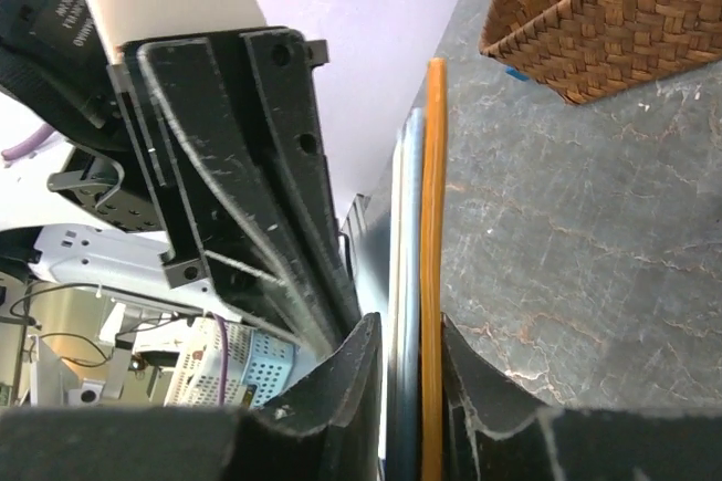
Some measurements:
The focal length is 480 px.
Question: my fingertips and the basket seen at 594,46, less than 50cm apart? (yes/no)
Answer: yes

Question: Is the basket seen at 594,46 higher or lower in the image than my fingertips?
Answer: higher

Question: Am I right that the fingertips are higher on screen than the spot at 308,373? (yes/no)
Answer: yes

